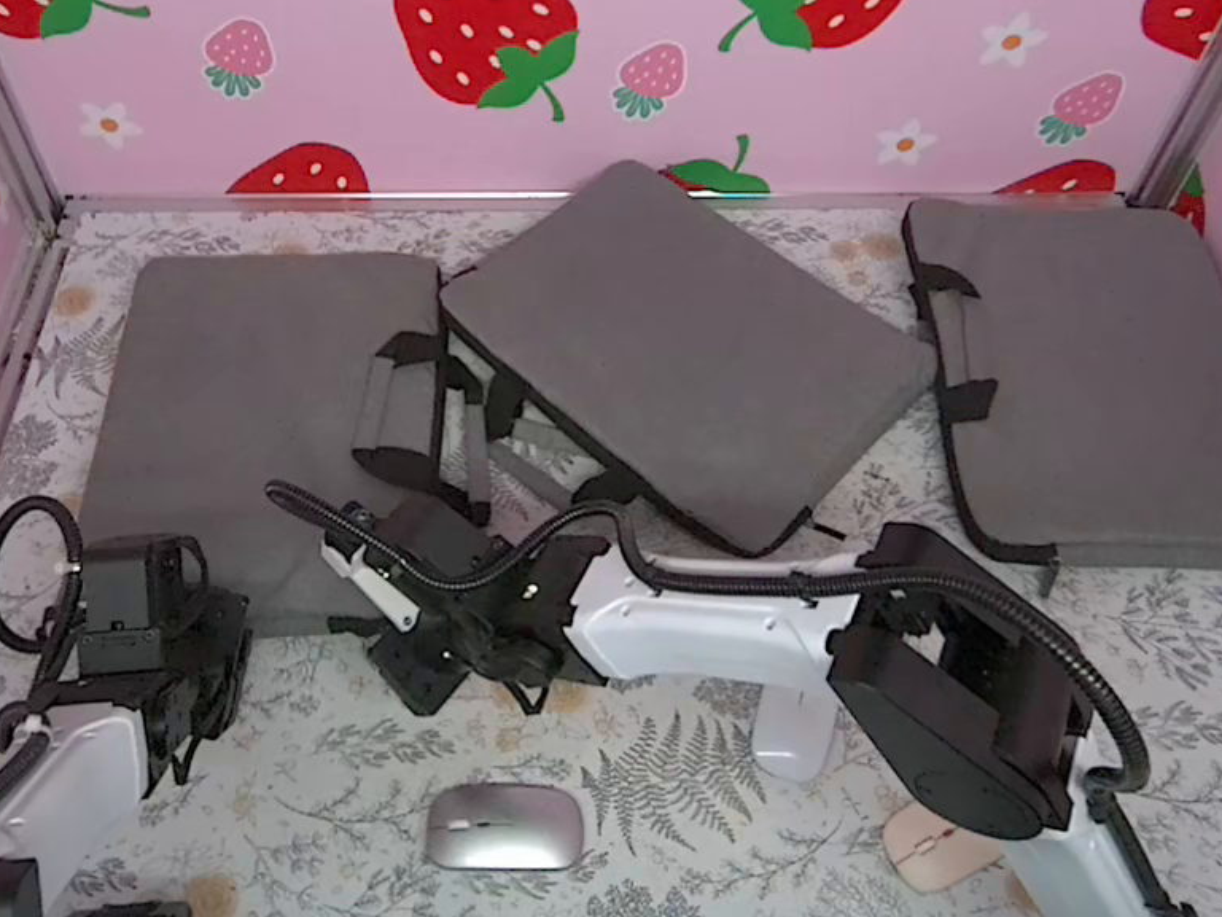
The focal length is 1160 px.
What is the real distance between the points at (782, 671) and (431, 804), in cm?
39.5
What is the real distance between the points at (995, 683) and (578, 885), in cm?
40.3
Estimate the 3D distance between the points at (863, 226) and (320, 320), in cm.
57.0
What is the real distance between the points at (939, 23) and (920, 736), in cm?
78.8
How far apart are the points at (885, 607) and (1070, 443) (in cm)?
54.7
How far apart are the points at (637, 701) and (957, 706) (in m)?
0.411
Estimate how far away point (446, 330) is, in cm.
109.8
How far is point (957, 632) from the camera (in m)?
0.574
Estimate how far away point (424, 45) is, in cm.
112.6
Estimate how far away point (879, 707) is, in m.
0.502
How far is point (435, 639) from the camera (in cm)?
77.6
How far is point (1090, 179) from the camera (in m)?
1.273
